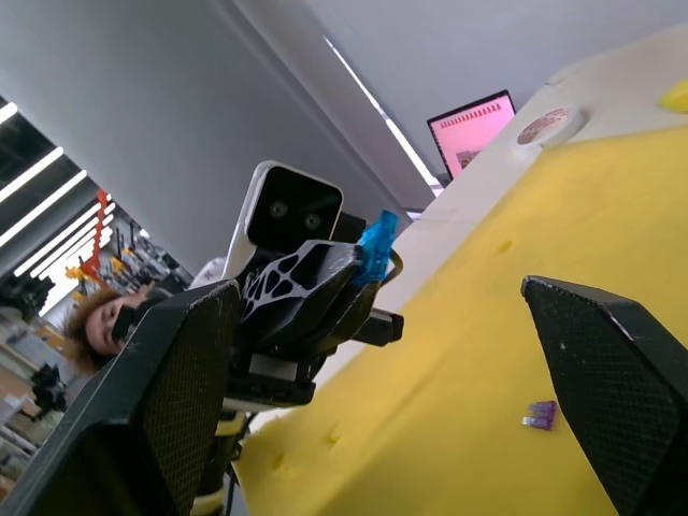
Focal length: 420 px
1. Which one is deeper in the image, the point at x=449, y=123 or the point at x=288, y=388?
The point at x=449, y=123
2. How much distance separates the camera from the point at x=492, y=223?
52 cm
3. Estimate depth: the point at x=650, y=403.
6 cm
